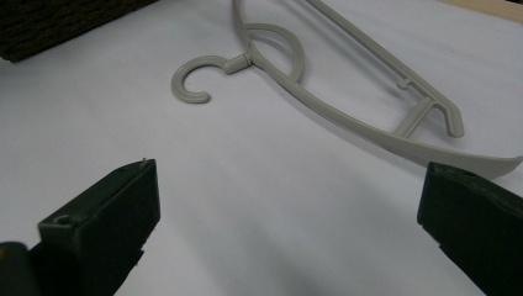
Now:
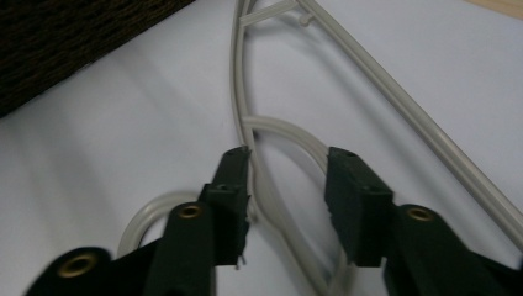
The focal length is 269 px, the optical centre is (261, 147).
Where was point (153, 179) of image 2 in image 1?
[185, 57]
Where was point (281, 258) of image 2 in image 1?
[263, 78]
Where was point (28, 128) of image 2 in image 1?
[94, 41]
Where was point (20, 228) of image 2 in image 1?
[101, 82]
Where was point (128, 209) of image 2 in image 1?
[171, 69]
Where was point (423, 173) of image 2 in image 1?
[337, 45]
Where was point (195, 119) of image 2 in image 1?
[208, 32]
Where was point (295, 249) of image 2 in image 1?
[270, 74]
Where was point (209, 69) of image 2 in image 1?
[215, 11]
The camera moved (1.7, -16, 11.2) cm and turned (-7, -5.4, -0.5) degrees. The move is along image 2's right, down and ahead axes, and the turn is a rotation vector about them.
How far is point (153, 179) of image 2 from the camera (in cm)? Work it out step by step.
In image 1: (185, 57)
Lens distortion: small
With the camera's turn undone = (185, 57) rotated by (7, 5.4, 0.5) degrees = (210, 21)
Shift in y = 21 - 179 = -158 px
Pixels from centre = 21 - 147 = -126 px
Depth = (focal length * move down - pixels from centre * move ahead) / shift = (269 * (-16) - (-126) * 11.2) / (-158) = (-4304 - (-1411.2)) / (-158) = -2892.8 / (-158) = 18.3 cm
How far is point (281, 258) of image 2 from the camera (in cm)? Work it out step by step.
In image 1: (263, 78)
Lens distortion: small
With the camera's turn undone = (263, 78) rotated by (7, 5.4, 0.5) degrees = (290, 41)
Shift in y = 41 - 258 = -217 px
Pixels from centre = 41 - 147 = -106 px
Depth = (focal length * move down - pixels from centre * move ahead) / shift = (269 * (-16) - (-106) * 11.2) / (-217) = (-4304 - (-1187.2)) / (-217) = -3116.8 / (-217) = 14.4 cm
